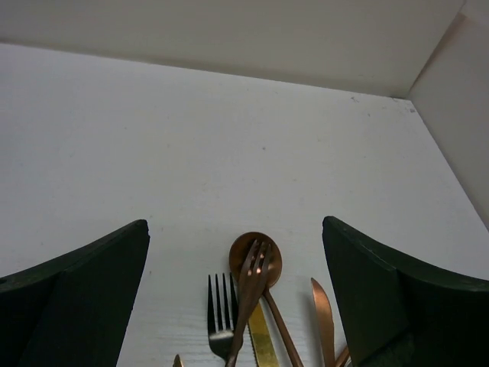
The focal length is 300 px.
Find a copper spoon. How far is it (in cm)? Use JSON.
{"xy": [276, 264], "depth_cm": 26.6}
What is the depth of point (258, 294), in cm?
24.9
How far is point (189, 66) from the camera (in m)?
0.497
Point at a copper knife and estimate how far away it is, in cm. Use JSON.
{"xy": [322, 313], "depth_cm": 24.9}
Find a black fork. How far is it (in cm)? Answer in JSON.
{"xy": [220, 313], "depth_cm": 24.1}
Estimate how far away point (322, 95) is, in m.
0.490
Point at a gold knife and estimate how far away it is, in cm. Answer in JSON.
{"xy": [261, 336], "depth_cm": 23.4}
